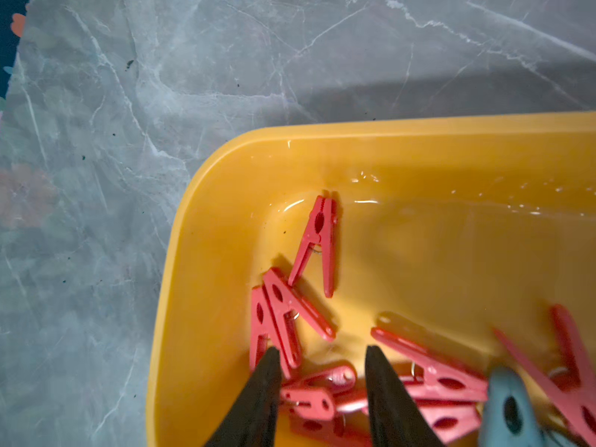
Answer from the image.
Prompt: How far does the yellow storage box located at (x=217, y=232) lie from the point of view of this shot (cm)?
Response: 13.8 cm

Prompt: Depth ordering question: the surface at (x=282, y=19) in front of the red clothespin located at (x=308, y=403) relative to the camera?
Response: No

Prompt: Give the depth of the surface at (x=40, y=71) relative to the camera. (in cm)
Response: 33.4 cm

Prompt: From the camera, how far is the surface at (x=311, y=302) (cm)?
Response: 15.7 cm

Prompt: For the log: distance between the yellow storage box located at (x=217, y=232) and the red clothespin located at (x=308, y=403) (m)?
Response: 0.101 m

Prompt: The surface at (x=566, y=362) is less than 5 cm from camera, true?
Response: No

